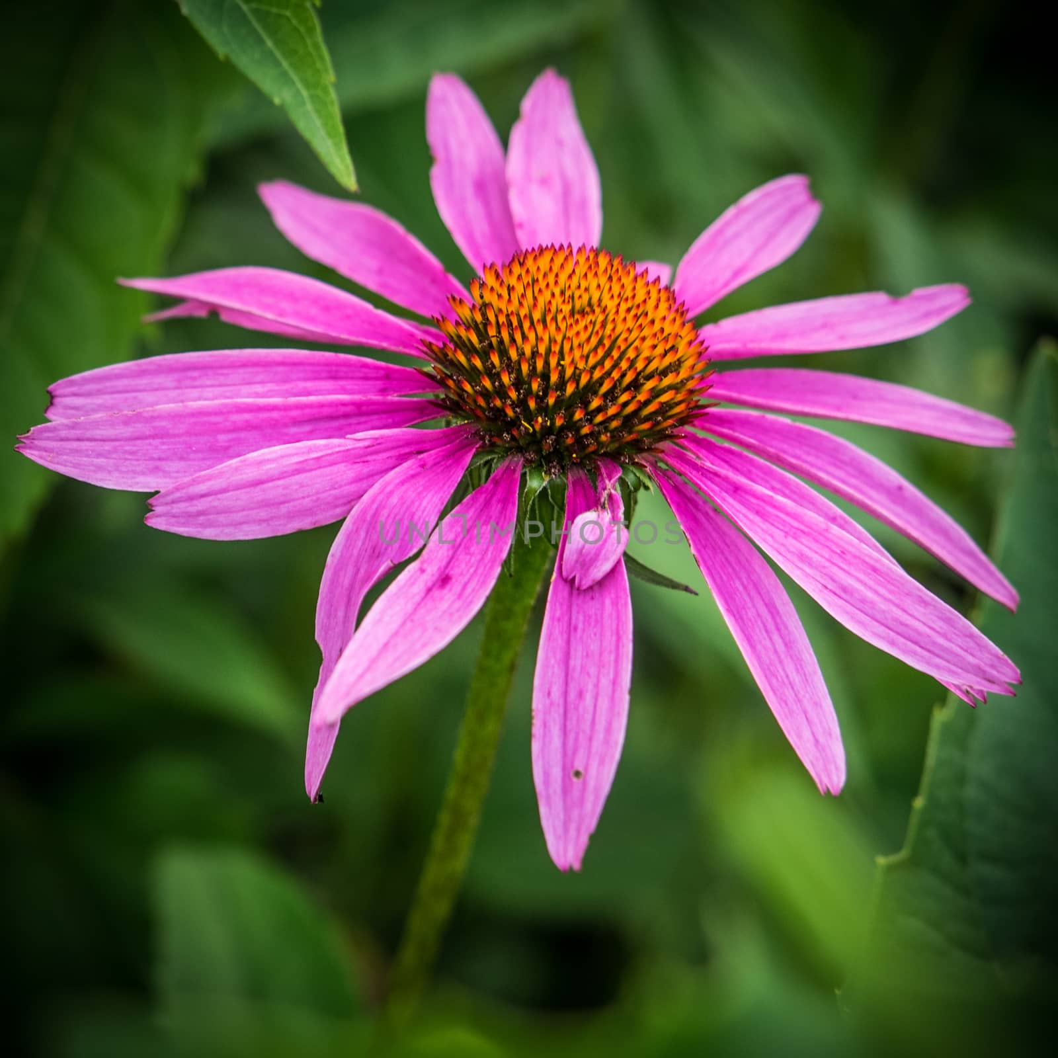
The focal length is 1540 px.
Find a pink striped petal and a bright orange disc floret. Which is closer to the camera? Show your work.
Pink striped petal: at (202, 435), depth ≈ 15.8 cm
Bright orange disc floret: at (570, 359), depth ≈ 17.9 cm
Comparison: 15.8 < 17.9
Closer: pink striped petal
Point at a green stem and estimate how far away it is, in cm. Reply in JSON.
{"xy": [465, 775], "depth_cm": 17.2}
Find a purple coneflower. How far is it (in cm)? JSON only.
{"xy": [553, 419], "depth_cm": 17.4}
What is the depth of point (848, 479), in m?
0.177
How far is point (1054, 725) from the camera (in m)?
0.157
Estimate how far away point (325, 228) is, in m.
0.192
